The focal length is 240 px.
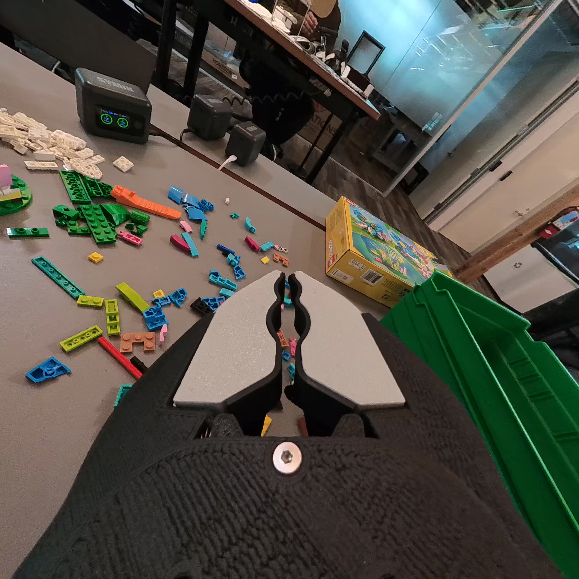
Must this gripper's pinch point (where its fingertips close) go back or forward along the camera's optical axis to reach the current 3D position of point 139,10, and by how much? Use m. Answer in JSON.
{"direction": "forward", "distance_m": 1.380}

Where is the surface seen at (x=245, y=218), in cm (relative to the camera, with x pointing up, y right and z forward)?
(11.3, -7.0, 38.4)

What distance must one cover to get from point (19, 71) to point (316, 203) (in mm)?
494

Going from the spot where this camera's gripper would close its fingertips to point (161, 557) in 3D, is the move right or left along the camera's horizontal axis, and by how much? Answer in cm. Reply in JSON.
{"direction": "left", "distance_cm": 2.0}

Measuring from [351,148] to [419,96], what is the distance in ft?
3.109

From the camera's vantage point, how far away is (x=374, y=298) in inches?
16.85

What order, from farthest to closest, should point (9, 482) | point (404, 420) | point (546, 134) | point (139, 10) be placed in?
point (546, 134)
point (139, 10)
point (9, 482)
point (404, 420)

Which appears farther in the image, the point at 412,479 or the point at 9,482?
the point at 9,482

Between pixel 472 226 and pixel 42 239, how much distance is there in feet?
16.980

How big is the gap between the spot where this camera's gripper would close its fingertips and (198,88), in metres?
3.210

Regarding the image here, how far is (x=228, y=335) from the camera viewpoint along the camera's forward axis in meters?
0.085

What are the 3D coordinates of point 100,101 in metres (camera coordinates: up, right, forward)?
(0.231, -0.232, 0.298)

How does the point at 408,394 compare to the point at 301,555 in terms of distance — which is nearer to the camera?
the point at 301,555

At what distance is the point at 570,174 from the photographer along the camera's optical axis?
133.91 inches

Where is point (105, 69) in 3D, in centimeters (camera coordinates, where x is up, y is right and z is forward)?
(39.2, -32.9, 43.3)

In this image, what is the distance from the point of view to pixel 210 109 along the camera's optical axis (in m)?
0.432

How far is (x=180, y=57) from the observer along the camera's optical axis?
2.871 meters

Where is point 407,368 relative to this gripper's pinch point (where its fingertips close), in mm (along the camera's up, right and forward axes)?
(-32, 36, -71)

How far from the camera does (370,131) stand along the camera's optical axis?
3.385m

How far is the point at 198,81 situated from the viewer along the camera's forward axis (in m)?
2.621

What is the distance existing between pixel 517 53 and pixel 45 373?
470.1 centimetres

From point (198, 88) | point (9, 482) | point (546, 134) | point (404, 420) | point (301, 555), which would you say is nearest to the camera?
point (301, 555)

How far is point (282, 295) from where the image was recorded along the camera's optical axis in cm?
12.1

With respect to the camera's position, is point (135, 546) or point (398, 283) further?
point (398, 283)

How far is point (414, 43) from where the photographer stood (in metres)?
2.723

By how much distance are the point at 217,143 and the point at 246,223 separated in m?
0.247

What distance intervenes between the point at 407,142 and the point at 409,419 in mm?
4301
